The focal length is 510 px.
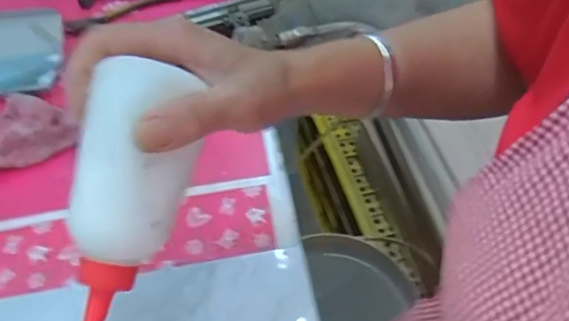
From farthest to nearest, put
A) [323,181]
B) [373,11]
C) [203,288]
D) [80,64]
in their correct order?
[373,11], [323,181], [203,288], [80,64]

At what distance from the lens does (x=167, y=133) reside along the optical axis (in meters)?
0.249

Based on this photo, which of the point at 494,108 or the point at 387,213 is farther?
the point at 387,213

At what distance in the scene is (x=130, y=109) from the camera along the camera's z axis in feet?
0.811

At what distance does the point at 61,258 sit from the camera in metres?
0.462

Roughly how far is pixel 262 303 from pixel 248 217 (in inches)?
3.47

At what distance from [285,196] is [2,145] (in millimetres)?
293

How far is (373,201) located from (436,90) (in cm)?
59.2

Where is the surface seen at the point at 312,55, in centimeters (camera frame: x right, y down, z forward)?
(1.8, -6.6, 32.1)

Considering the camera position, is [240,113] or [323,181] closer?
[240,113]

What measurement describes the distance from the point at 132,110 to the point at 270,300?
22.7cm

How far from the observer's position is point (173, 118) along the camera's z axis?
251mm

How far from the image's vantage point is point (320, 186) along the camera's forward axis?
116.1 cm

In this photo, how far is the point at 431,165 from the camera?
722 millimetres

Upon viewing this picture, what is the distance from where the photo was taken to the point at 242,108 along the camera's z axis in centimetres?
27.1

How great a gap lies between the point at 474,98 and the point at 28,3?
69.0 cm

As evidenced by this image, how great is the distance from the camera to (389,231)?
90.3cm

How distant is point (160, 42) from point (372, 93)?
14.8 centimetres

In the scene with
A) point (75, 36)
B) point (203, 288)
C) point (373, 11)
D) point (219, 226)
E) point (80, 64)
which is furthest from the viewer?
point (373, 11)

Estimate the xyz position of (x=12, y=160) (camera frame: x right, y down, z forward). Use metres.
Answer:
(-0.275, 0.000, 0.522)

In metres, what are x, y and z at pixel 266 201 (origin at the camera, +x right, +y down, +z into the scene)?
(-0.017, 0.039, 0.490)

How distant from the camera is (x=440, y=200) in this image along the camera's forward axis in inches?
29.41

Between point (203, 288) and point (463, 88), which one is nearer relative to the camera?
point (463, 88)
